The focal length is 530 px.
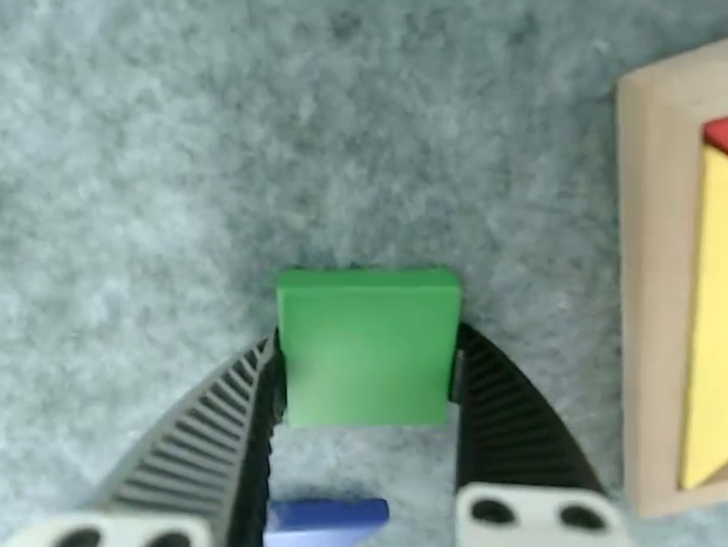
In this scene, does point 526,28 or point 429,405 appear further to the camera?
point 429,405

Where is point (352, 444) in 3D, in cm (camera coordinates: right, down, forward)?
(-0.3, 4.4, 13.7)

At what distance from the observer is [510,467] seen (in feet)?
0.276

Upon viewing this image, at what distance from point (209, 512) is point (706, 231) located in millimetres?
96

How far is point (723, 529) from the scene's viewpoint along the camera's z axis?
0.548ft

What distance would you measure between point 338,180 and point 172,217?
0.032 meters

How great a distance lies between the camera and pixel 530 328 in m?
0.119

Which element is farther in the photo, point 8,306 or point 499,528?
point 8,306

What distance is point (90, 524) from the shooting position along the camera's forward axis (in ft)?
0.232

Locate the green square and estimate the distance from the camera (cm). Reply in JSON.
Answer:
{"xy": [365, 367], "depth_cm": 11.2}

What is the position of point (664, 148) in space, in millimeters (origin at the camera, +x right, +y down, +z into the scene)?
(49, -20, 87)

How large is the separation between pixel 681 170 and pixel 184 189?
0.284 feet

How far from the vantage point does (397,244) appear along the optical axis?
106 mm

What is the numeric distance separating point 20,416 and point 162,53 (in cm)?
9.2

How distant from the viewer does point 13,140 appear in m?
0.091

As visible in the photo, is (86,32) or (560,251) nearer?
(86,32)

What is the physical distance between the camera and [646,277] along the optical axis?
101mm

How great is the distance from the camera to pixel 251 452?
0.089 meters
